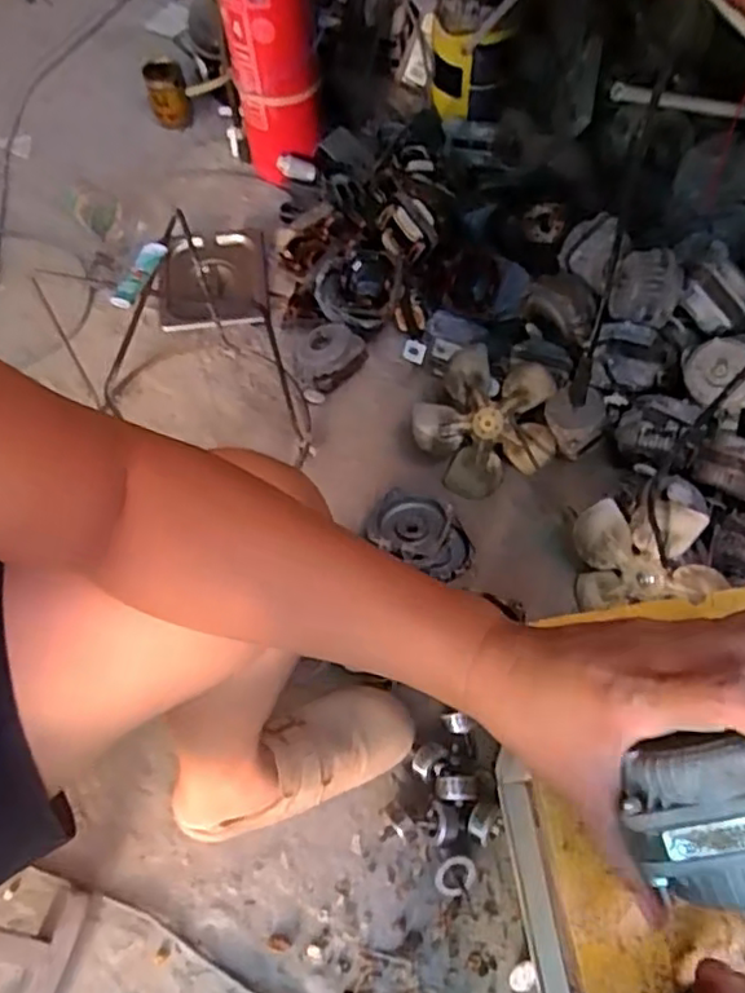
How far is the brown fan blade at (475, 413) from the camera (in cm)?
93.9
